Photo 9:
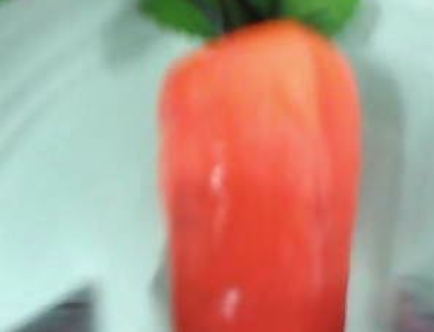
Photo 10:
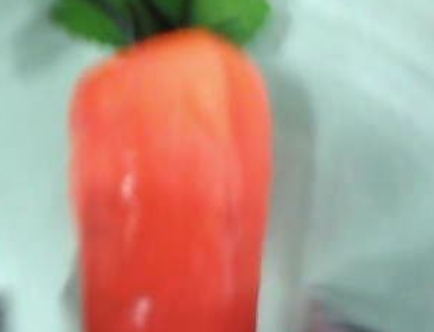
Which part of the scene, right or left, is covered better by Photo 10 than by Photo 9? Right.
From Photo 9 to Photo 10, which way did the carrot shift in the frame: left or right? Left.
